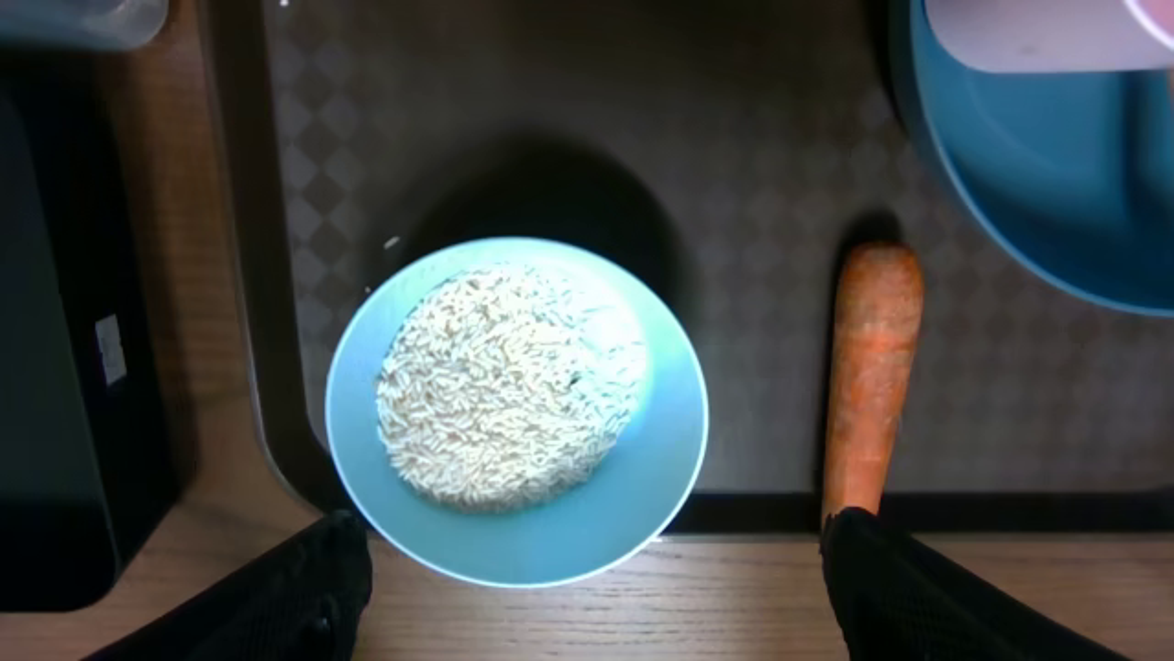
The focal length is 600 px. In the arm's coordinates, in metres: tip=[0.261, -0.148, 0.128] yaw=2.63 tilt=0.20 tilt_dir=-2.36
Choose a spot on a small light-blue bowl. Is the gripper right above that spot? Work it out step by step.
Small light-blue bowl: at (536, 548)
Spot straight below the gripper: (569, 335)
Offset right in the image ≈ -0.013 m
Offset up in the image ≈ -0.073 m
Image right, in the arm's axes = (cos(yaw), sin(yaw)) = (cos(2.63), sin(2.63)) = (-0.872, 0.490)
Image up, in the arm's axes = (-sin(yaw), cos(yaw)) = (-0.490, -0.872)
Move = offset right × image right + offset up × image up = -0.013 × (-0.872, 0.490) + (-0.073) × (-0.490, -0.872) = (0.047, 0.057) m
Goal = tip + move = (0.261, -0.148) + (0.047, 0.057) = (0.308, -0.091) m
Length of the move = √(0.047² + 0.057²) = 0.074 m
Lined up (within 0.02 m)? 0.074 ≥ 0.02, so no
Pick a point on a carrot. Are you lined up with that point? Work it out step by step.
Carrot: at (883, 291)
Spot straight below the gripper: (569, 335)
Offset right in the image ≈ 0.105 m
Offset up in the image ≈ 0.020 m
Image right, in the arm's axes = (cos(yaw), sin(yaw)) = (cos(2.63), sin(2.63)) = (-0.872, 0.490)
Image up, in the arm's axes = (-sin(yaw), cos(yaw)) = (-0.490, -0.872)
Move = offset right × image right + offset up × image up = 0.105 × (-0.872, 0.490) + 0.020 × (-0.490, -0.872) = (-0.101, 0.034) m
Goal = tip + move = (0.261, -0.148) + (-0.101, 0.034) = (0.160, -0.114) m
Length of the move = √((-0.101)² + 0.034²) = 0.107 m
Lined up (within 0.02 m)? 0.107 ≥ 0.02, so no
